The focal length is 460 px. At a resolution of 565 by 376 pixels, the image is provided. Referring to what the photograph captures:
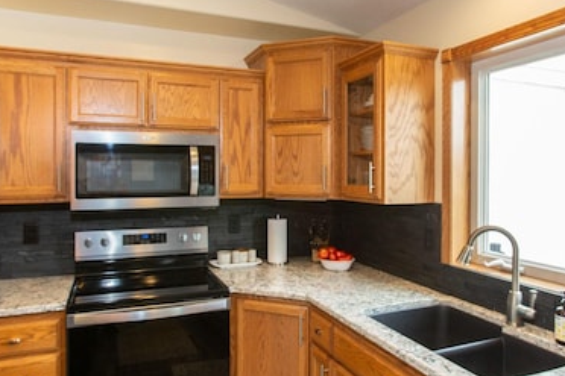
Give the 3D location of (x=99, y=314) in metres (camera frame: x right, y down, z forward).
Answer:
(-0.83, 0.58, 2.12)

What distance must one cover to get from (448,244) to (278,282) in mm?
893

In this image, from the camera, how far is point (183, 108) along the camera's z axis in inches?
104

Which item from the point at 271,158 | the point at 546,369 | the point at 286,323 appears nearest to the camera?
the point at 546,369

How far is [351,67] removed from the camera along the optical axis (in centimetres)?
247

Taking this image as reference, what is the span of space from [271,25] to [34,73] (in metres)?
1.33

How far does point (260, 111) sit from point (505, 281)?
1.64 m

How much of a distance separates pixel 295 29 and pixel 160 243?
5.18 ft

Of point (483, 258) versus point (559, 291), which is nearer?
point (559, 291)

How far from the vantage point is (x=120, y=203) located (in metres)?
2.49

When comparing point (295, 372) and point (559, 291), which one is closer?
point (559, 291)

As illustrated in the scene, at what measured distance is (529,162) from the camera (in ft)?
6.63

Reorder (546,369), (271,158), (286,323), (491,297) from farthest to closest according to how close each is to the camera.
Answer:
(271,158) > (286,323) > (491,297) > (546,369)

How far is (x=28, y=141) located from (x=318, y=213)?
178 centimetres

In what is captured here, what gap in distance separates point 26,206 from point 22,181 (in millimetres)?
290

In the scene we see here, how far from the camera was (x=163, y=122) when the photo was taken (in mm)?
2607

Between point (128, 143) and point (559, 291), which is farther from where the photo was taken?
point (128, 143)

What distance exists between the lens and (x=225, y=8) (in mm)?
2676

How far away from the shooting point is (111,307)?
2158 millimetres

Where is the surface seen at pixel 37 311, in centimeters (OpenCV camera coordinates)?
(-109, 55, 209)

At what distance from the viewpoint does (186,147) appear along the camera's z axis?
8.62 feet

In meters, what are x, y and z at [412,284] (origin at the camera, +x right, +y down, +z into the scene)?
(0.70, 0.52, 2.41)

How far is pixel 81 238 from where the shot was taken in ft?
8.78
